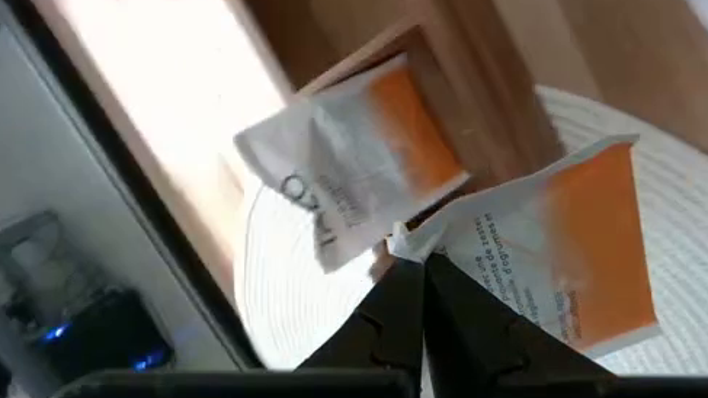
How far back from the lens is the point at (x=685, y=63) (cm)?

15.4 cm

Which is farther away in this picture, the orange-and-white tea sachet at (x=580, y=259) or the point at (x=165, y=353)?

the point at (x=165, y=353)

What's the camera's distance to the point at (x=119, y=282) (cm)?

259.5 cm

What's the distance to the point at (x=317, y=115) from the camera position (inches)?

6.9 in

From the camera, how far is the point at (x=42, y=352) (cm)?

224.5 cm

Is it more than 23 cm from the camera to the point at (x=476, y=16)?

nope

